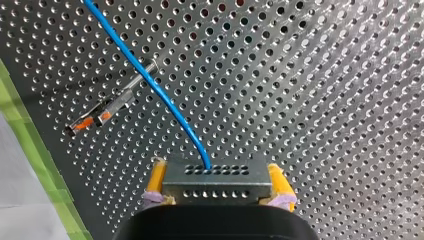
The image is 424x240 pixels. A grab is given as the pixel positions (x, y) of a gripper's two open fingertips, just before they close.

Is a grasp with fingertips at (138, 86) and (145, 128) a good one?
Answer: No

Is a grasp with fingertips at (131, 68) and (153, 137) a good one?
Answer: No

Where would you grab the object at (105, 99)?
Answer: [[94, 88], [107, 130]]

